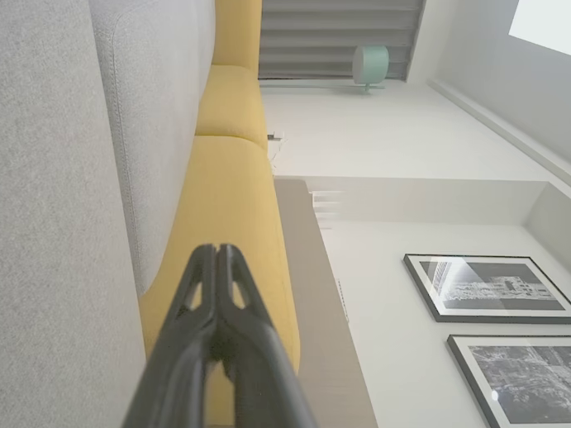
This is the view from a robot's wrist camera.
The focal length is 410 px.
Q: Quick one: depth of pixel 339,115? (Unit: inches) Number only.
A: 118.5
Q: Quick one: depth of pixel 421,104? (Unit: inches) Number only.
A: 132.3
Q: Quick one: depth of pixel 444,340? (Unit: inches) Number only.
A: 66.8
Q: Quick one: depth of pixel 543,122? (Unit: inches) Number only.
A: 110.5
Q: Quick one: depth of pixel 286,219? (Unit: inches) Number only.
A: 72.0
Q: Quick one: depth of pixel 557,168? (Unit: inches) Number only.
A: 98.7
